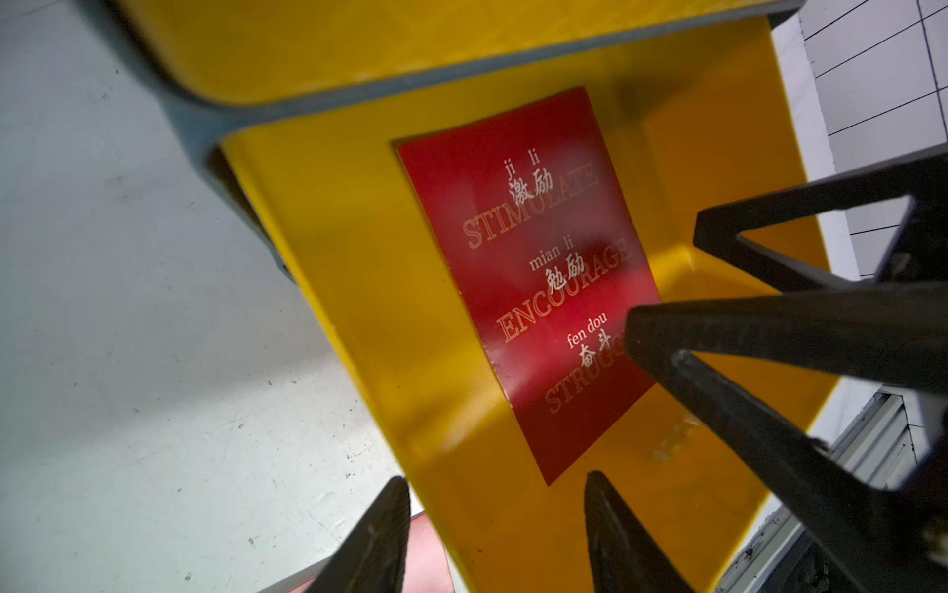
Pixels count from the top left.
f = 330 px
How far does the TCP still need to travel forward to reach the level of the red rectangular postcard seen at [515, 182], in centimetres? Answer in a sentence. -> The approach-axis offset between the TCP and the red rectangular postcard seen at [515, 182] is 8.3 cm.
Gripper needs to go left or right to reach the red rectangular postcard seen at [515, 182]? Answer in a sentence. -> In the photo, the red rectangular postcard seen at [515, 182] is found to the right of the gripper.
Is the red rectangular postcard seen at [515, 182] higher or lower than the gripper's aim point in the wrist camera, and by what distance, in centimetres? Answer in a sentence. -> The up/down offset of the red rectangular postcard seen at [515, 182] from the tool axis, in the end effector's frame, is 6.6 cm up.
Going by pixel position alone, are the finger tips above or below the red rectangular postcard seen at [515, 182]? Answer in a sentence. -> The finger tips appear below the red rectangular postcard seen at [515, 182] in the image.
